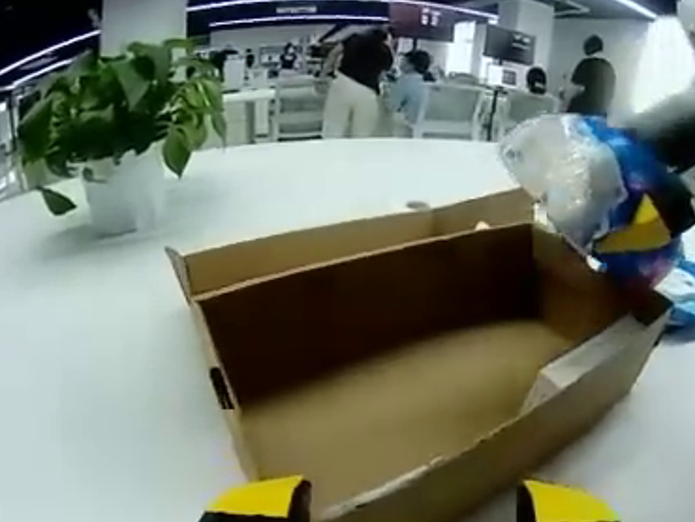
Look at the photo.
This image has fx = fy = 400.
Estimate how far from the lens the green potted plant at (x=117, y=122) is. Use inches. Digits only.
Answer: 17.5
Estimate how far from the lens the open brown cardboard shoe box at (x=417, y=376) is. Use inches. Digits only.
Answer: 11.2
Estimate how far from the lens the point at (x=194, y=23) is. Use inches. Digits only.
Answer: 202.5
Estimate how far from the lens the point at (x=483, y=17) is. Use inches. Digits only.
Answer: 194.9
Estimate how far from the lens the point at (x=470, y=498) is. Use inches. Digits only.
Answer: 6.9
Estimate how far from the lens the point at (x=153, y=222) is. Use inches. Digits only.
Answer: 22.9
